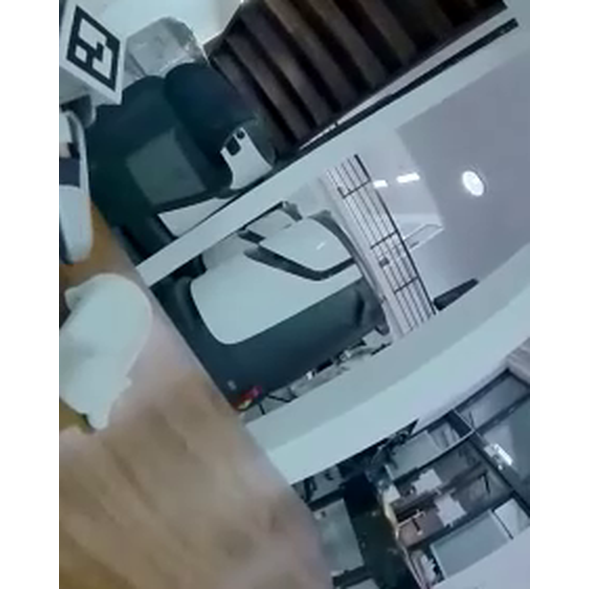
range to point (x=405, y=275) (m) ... 7.1
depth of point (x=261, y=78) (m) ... 2.3
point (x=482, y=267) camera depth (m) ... 6.4
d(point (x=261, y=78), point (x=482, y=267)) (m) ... 5.9
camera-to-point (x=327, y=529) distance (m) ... 1.4
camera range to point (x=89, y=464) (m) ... 0.2
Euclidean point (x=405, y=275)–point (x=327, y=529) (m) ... 6.3
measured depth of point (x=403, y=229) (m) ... 6.6
